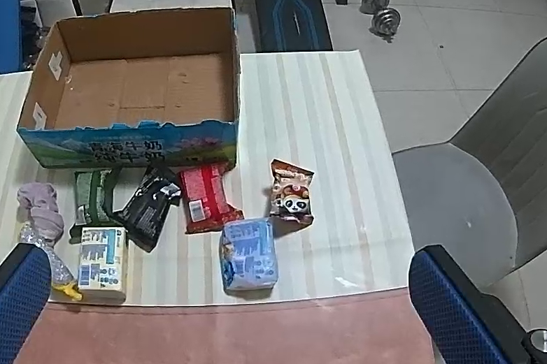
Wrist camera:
Measured across, the pale blue tissue pack at (x=249, y=254) comes to 7.8 centimetres.
